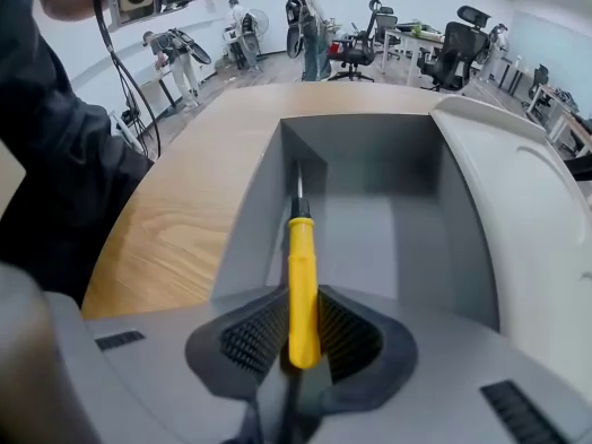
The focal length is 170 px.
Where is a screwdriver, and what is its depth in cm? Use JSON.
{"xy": [301, 270], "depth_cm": 10.8}
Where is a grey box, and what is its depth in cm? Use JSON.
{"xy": [391, 191], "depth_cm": 14.1}
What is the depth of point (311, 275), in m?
0.107
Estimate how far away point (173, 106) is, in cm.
231.0
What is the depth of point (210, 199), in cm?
17.1
